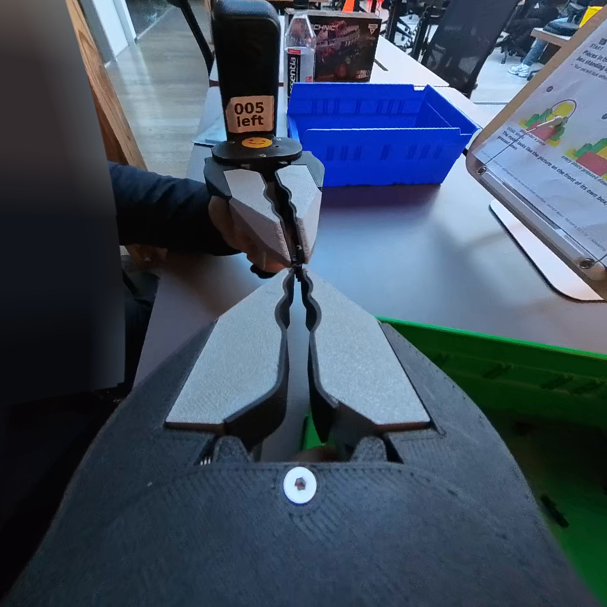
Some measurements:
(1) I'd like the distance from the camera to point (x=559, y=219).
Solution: Roughly 0.330 meters
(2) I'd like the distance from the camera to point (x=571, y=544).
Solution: Roughly 0.218 meters
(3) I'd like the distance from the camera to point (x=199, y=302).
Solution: Roughly 0.337 meters
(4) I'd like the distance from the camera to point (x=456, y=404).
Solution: Roughly 0.071 meters
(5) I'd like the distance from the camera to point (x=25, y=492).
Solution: Roughly 0.270 meters
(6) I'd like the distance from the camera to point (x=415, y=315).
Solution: Roughly 0.341 meters
